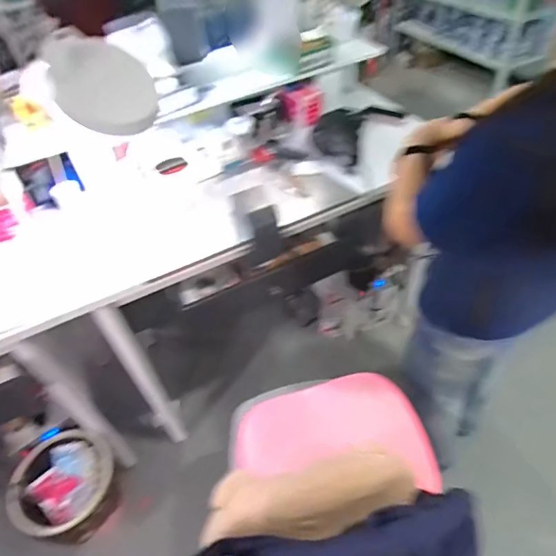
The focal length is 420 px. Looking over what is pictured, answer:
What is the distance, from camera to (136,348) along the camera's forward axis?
132.9cm

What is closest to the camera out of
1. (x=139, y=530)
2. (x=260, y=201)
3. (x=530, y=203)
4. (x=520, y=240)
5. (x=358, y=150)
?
(x=530, y=203)

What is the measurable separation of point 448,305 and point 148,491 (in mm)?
1188

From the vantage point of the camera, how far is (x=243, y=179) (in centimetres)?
131.5

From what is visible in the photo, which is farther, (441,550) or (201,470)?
(201,470)

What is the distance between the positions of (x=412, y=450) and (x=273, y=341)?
889 millimetres

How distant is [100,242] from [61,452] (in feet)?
2.13

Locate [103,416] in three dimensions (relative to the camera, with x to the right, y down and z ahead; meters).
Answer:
(-0.608, 0.483, 1.484)

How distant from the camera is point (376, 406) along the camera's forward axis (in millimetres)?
1008

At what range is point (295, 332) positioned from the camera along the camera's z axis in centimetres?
179.5

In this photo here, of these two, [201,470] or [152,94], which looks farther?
[201,470]

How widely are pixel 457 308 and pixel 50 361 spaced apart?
1.04 m

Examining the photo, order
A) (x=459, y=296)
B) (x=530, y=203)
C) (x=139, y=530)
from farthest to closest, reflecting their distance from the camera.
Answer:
(x=139, y=530)
(x=459, y=296)
(x=530, y=203)

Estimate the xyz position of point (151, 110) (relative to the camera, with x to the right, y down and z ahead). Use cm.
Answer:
(-28.4, -37.5, 95.3)

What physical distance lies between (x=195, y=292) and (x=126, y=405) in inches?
25.18

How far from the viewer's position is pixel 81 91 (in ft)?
2.78

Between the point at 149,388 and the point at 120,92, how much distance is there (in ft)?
3.33

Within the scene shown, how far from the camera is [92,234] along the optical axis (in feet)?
4.31

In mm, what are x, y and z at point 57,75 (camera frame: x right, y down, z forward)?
(-423, -389, 815)

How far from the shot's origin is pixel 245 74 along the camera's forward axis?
4.964 ft

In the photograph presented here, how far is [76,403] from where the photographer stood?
139.7 cm

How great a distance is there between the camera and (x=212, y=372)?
167.1 cm

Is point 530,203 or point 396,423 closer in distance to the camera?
point 530,203
